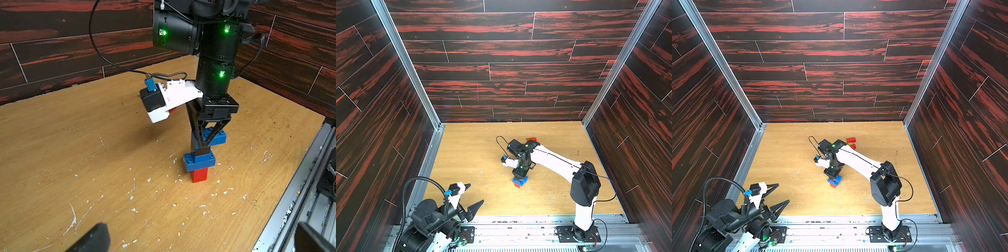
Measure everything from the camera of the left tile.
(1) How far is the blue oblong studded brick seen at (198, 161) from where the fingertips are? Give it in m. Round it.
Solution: 0.29
